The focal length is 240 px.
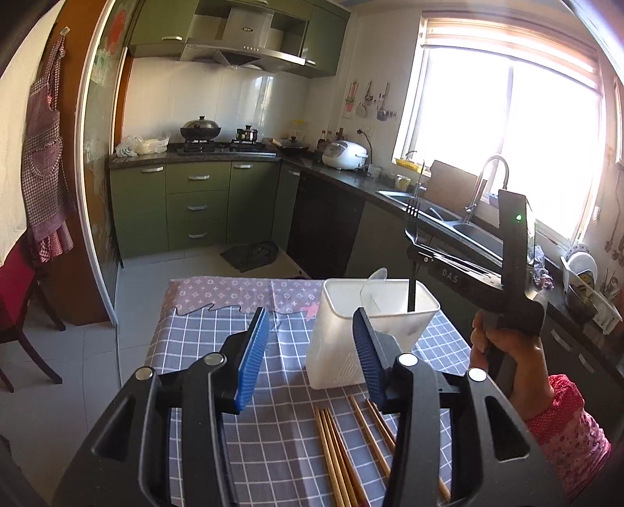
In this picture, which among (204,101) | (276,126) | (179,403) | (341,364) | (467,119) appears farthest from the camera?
(276,126)

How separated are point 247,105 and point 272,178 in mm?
817

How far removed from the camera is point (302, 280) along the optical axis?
0.533 m

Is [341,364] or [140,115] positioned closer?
[341,364]

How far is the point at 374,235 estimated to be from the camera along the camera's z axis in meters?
1.144

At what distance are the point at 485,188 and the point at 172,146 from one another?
2.255 meters

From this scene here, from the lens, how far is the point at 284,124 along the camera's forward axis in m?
2.108

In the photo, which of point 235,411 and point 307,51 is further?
point 307,51

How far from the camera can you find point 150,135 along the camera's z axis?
1457mm

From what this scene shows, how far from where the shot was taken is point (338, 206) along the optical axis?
1.326 metres

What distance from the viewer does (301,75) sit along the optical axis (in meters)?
1.869

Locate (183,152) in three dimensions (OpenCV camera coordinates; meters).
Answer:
(-0.898, -0.734, 1.421)

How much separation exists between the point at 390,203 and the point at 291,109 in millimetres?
1684

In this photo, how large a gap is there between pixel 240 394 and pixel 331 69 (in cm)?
233.6

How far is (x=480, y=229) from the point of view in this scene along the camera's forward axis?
3.457ft

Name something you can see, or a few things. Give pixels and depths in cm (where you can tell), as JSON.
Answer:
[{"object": "pink floral sleeve", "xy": [569, 425]}, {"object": "checked tablecloth", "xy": [273, 390], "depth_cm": 29.0}]

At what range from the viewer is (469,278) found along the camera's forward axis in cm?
16.2

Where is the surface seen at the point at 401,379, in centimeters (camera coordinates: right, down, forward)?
(3.3, 4.4, 7.3)
